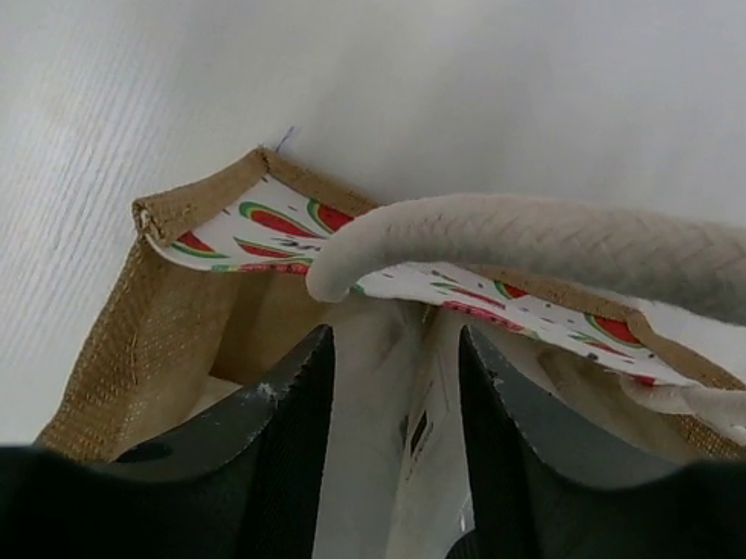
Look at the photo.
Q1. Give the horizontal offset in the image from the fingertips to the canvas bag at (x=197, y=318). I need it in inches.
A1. 3.0in left, more or less.

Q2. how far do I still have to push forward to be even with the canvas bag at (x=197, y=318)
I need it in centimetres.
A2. 4.4cm from the fingertips.

